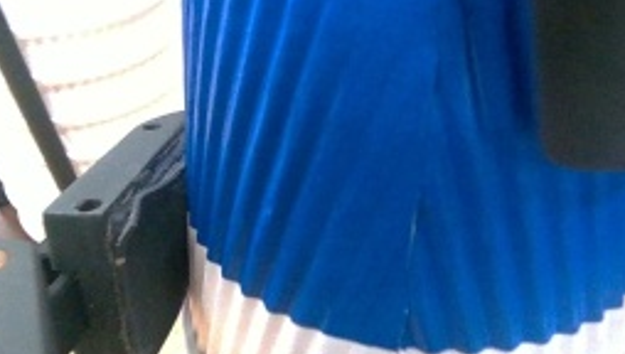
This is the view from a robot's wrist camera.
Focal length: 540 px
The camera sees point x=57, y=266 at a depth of 7.6 cm.
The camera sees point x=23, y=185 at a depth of 19.3 cm.
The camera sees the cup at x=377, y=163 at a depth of 5.3 cm.
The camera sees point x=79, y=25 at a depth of 15.3 cm.
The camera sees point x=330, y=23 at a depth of 4.9 cm.
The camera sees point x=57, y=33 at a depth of 15.1 cm.
